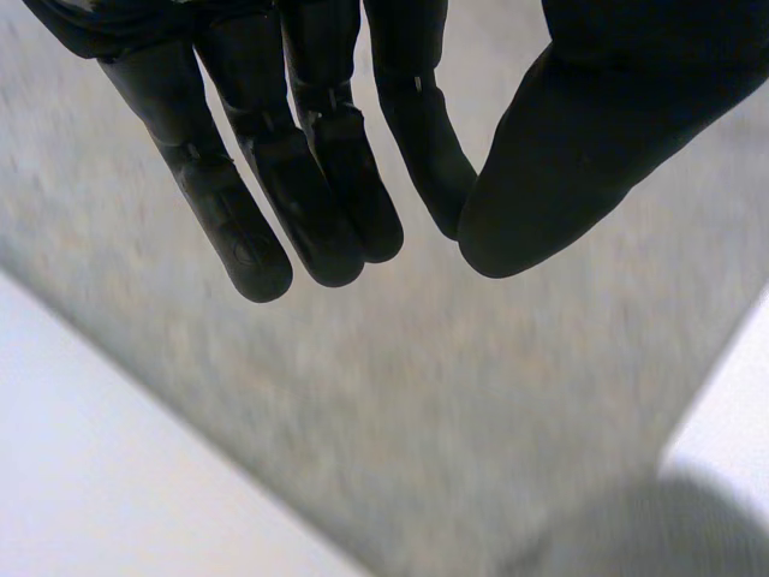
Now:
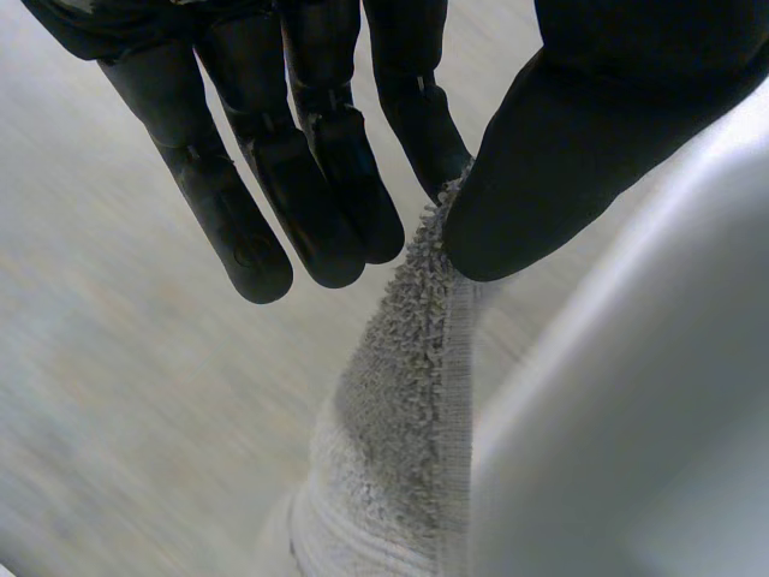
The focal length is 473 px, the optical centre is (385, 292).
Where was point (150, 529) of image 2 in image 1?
[349, 405]
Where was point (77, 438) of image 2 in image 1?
[260, 312]
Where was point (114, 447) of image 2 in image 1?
[299, 320]
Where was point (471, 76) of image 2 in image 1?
out of view
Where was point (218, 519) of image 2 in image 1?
[421, 391]
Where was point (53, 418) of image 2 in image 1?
[234, 294]
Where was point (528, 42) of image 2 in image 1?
out of view
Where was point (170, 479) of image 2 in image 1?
[362, 349]
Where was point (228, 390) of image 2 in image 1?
[412, 247]
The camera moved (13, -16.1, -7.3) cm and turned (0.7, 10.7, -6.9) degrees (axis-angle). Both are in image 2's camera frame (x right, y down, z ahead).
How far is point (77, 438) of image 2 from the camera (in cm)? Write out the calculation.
Same point in image 1: (260, 312)
Lens distortion: small
Corrected for the turn = (260, 312) rotated by (-0.7, -10.7, 6.9) degrees = (157, 298)
Disparity in y = 298 − 438 = -140 px
Pixels from centre = 298 − 292 = 6 px
Depth = (focal length × move down − pixels from centre × move ahead) / disparity = (473 × (-16.1) − 6 × (-7.3)) / (-140) = (-7615.3 − (-43.8)) / (-140) = -7571.5 / (-140) = 54.1 cm
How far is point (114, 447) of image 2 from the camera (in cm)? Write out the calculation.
Same point in image 1: (299, 320)
Lens distortion: small
Corrected for the turn = (299, 320) rotated by (-0.7, -10.7, 6.9) degrees = (200, 311)
Disparity in y = 311 − 447 = -136 px
Pixels from centre = 311 − 292 = 19 px
Depth = (focal length × move down − pixels from centre × move ahead) / disparity = (473 × (-16.1) − 19 × (-7.3)) / (-136) = (-7615.3 − (-138.7)) / (-136) = -7476.6 / (-136) = 55.0 cm
